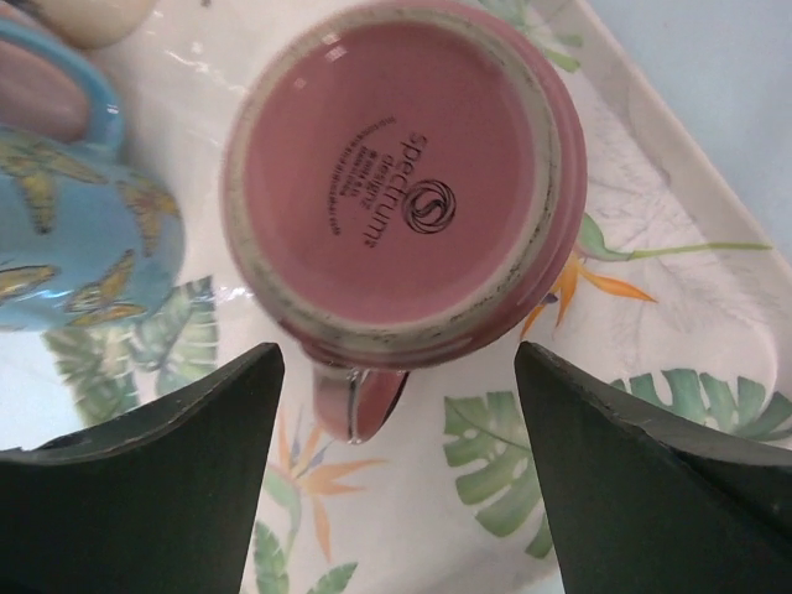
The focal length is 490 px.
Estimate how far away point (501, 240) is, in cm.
9.9
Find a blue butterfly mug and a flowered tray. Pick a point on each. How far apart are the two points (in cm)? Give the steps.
Blue butterfly mug: pixel (92, 232), depth ≈ 18.8 cm
Flowered tray: pixel (672, 291), depth ≈ 19.8 cm
Offset across the image ≈ 23.4 cm
Depth offset = 19.8 - 18.8 = 1.0 cm
Straight-line distance = sqrt(offset across the image^2 + depth offset^2) = sqrt(23.4^2 + 1.0^2) = 23.4 cm
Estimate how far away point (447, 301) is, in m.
0.101
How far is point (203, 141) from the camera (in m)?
0.251
